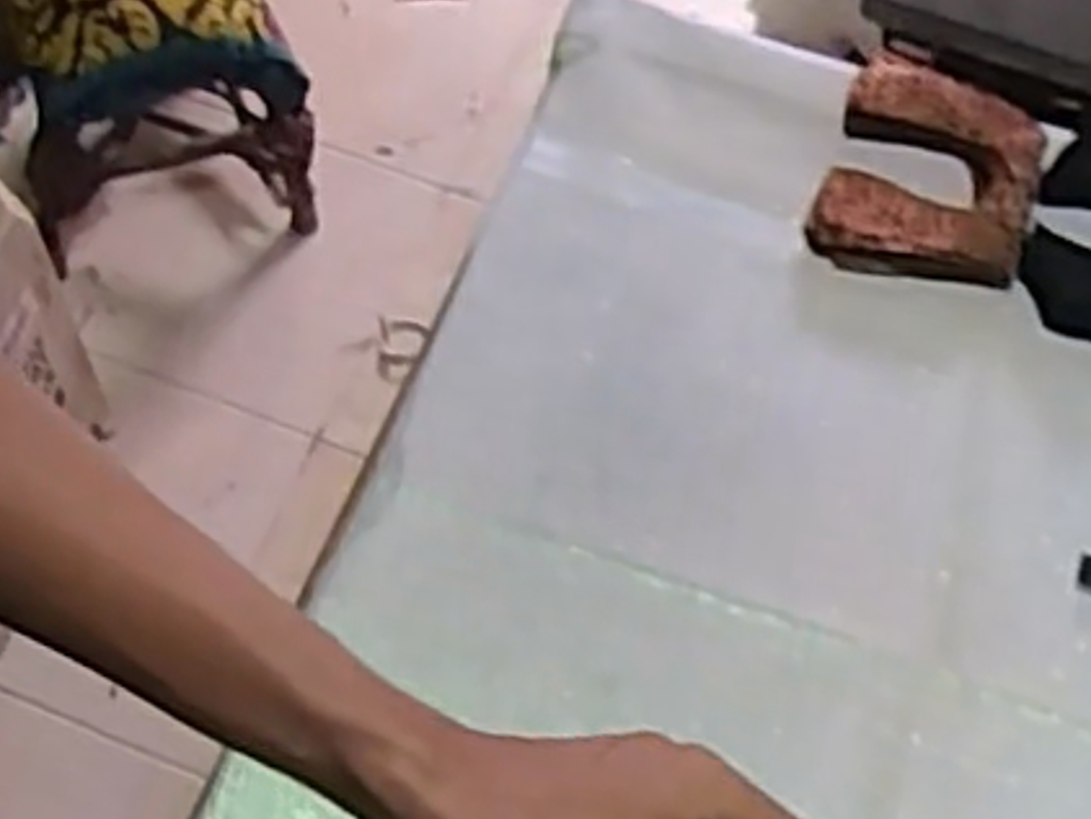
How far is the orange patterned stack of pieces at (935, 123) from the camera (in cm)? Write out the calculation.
Endpoints: (925, 65), (857, 271)
Physical size ≈ 14.1 cm
Size in pixels = sqrt((925 - 857)^2 + (271 - 65)^2) = 217 px
Focal length ≈ 1570 px
Depth = focal length * physical size / size in pixels = 1570 * 14.1 / 217 = 102.0 cm
